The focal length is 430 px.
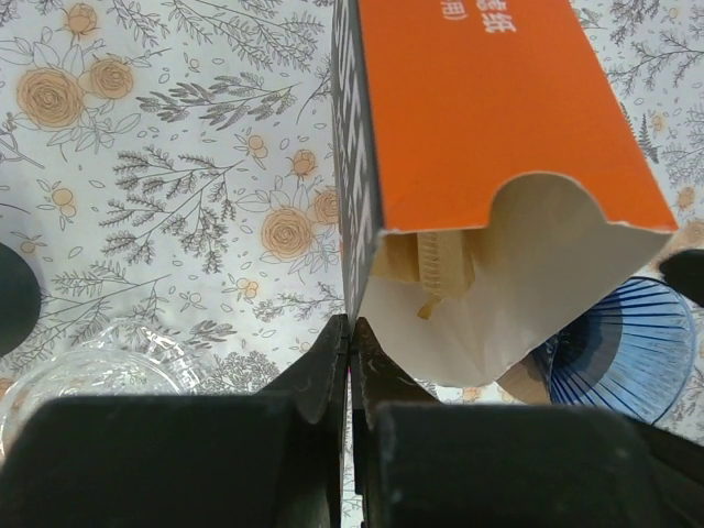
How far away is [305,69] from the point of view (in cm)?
32.0

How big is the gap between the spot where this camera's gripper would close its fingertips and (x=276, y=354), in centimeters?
21.2

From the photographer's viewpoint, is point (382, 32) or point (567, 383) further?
point (567, 383)

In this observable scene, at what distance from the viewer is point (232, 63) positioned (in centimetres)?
30.8

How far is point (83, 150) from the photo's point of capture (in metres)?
0.29

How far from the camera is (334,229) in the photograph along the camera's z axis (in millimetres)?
344

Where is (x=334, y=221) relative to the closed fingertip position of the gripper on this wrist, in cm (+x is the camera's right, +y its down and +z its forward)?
(-1.3, -5.6, 19.4)

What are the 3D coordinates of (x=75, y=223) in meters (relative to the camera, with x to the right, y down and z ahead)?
(-0.196, -0.031, 0.300)

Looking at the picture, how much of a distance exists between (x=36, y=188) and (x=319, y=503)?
0.33 m

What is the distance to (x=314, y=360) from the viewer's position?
3.87 inches

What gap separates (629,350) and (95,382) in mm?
369

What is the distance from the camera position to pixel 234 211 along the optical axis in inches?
12.73

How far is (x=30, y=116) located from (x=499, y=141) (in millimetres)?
329

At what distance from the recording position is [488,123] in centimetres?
7.9

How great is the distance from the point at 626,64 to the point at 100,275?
474 millimetres

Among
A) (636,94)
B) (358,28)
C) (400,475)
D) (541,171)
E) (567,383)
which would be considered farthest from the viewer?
(636,94)

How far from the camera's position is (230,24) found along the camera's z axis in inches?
11.97

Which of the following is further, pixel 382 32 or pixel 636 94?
pixel 636 94

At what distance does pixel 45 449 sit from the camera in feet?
0.10

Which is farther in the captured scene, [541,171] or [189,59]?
[189,59]

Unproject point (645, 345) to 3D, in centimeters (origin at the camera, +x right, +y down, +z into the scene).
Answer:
(17.6, 4.7, 25.6)

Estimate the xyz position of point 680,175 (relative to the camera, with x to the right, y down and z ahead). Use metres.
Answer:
(0.318, -0.090, 0.413)

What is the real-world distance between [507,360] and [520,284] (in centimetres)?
3.7

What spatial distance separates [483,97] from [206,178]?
271 millimetres

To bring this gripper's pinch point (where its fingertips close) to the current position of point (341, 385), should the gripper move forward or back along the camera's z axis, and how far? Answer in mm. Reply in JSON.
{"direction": "back", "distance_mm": 64}

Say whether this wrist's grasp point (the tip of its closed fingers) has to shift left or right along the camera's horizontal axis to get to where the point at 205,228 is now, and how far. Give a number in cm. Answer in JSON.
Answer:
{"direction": "left", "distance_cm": 10.9}

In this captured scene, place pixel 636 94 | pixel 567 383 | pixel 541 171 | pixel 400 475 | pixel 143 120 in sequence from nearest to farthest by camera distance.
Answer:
pixel 400 475 < pixel 541 171 < pixel 567 383 < pixel 143 120 < pixel 636 94
